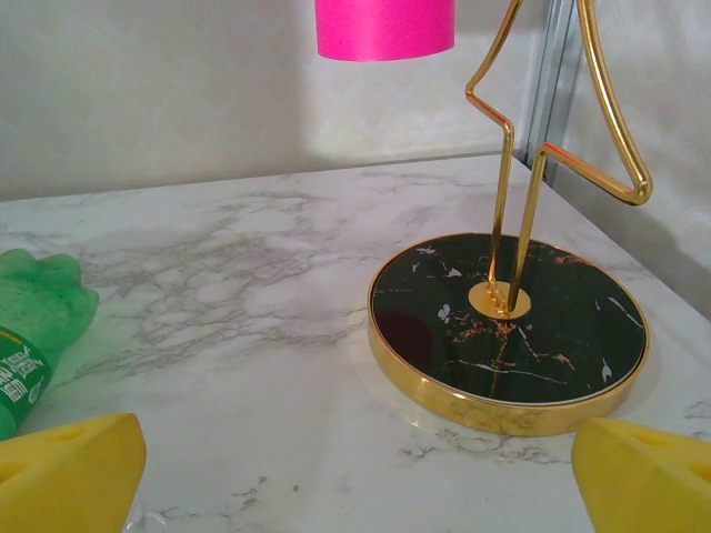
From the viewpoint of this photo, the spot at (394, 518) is 17.8 cm away.
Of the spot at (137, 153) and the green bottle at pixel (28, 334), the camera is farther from the spot at (137, 153).
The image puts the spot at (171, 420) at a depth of 22.1 cm.
